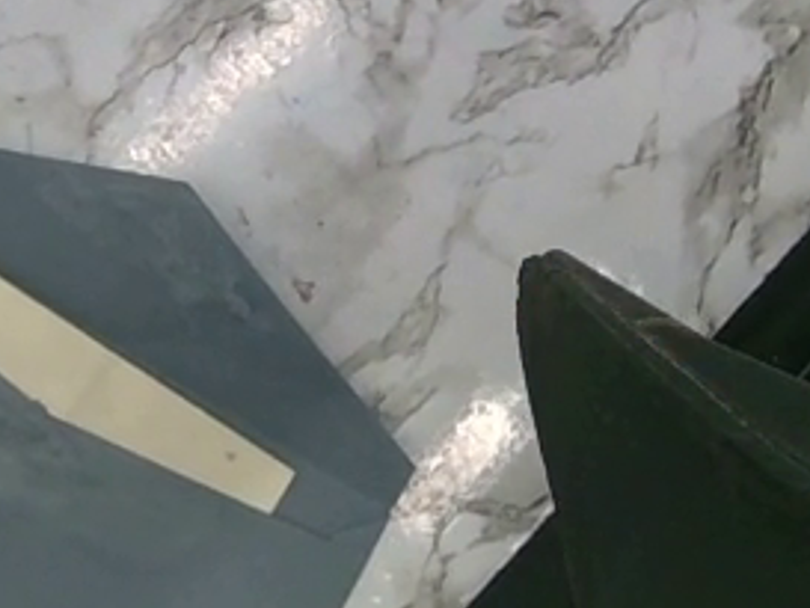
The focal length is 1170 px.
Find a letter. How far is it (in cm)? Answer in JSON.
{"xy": [84, 372], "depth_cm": 36.8}
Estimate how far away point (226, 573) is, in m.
0.361
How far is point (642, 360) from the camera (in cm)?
10.6
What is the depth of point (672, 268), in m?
0.401
